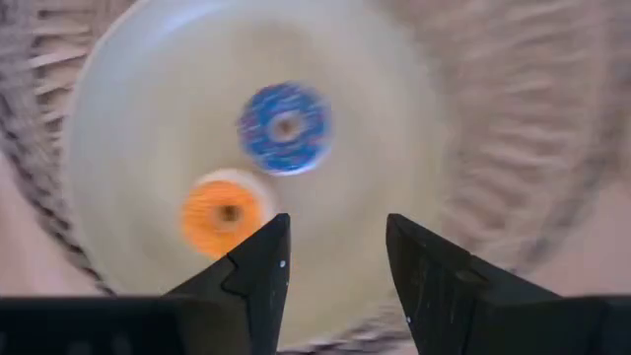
**With depth held fixed, what translation aligns the gripper with the purple donut located at (285, 128)?**
Left by 27 millimeters, up by 20 millimeters.

**Side of the orange donut located at (227, 214) with respect to the end effector: left or right?**
Left.

**How much reach is still needed along the approach axis to get level with the purple donut located at (285, 128)?**
73 millimeters.

**Is the gripper going to be short of the orange donut located at (227, 214) even after moving 100 millimeters in the direction it points?**
No.

